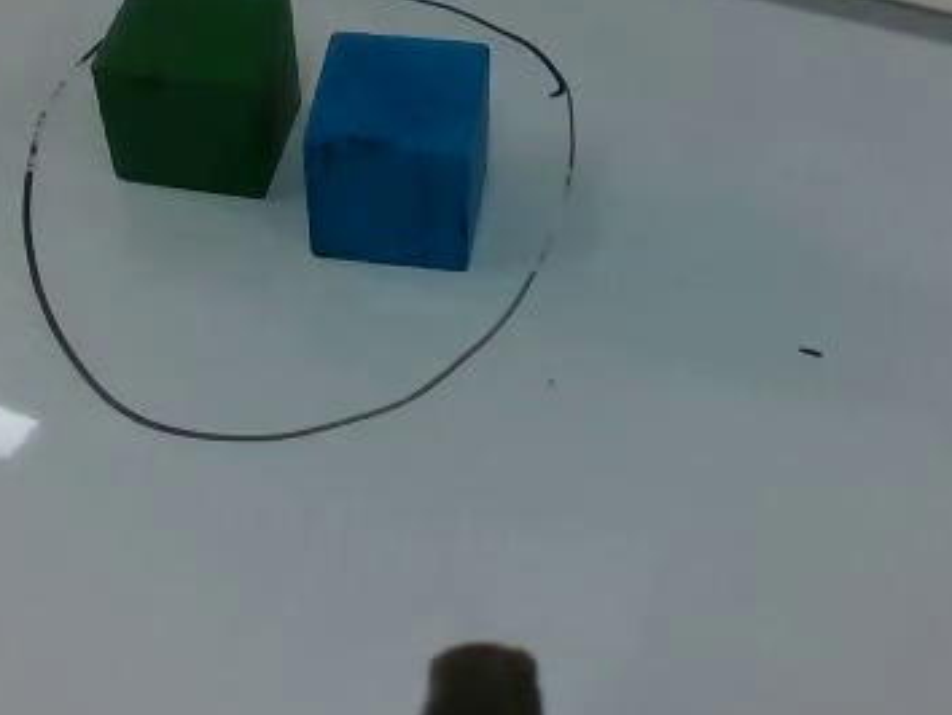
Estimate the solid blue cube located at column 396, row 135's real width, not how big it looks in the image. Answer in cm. Approximately 5.3 cm.
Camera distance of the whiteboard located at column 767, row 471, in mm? Approximately 452 mm.
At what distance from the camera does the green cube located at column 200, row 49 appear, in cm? Approximately 49.6 cm.
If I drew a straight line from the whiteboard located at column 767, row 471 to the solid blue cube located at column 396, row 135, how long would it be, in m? Approximately 0.140 m.
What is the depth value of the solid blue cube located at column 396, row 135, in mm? Approximately 467 mm.
